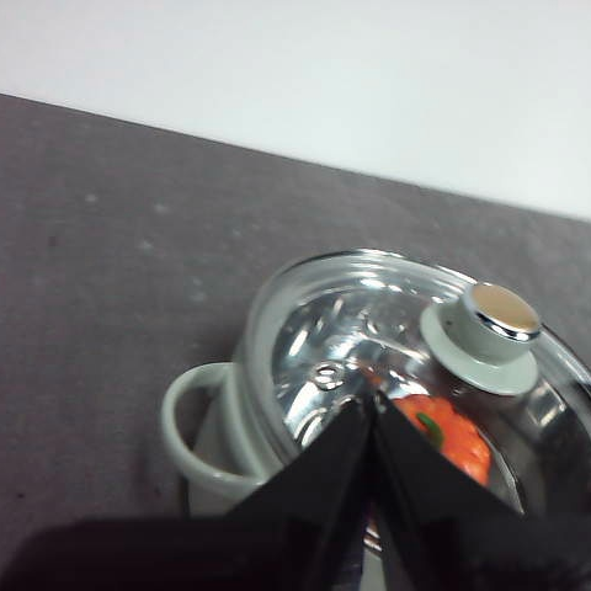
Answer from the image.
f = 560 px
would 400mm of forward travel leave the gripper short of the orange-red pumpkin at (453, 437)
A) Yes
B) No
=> B) No
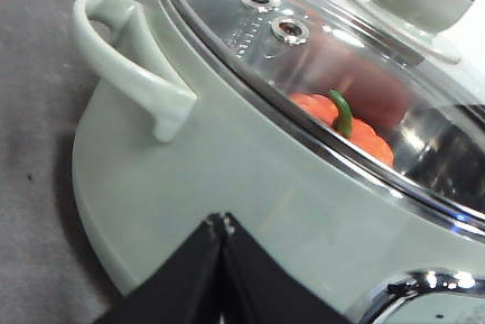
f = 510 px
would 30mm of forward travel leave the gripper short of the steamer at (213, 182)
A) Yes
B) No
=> A) Yes
